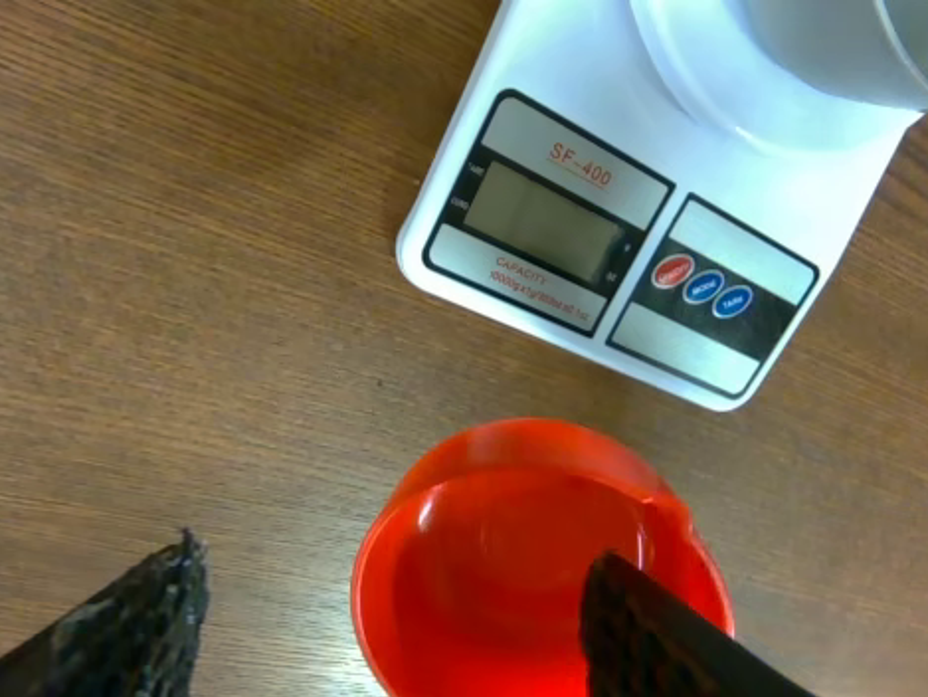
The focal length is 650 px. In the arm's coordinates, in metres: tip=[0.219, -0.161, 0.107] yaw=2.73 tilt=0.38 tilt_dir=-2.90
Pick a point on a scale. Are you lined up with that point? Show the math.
Scale: pixel (651, 181)
Where the gripper would land: (288, 380)
Gap right in the picture ≈ 0.112 m
Gap up in the picture ≈ 0.064 m
Picture right, in the arm's axes = (cos(yaw), sin(yaw)) = (cos(2.73), sin(2.73)) = (-0.916, 0.400)
Picture up, in the arm's axes = (-sin(yaw), cos(yaw)) = (-0.400, -0.916)
Move = gap right * picture right + gap up * picture up = 0.112 * (-0.916, 0.400) + 0.064 * (-0.400, -0.916) = (-0.128, -0.014) m
Target = tip + move = (0.219, -0.161) + (-0.128, -0.014) = (0.091, -0.175) m
Distance to move = sqrt((-0.128)^2 + (-0.014)^2) = 0.129 m
Lined up (within 0.02 m)? 0.129 >= 0.02, so no
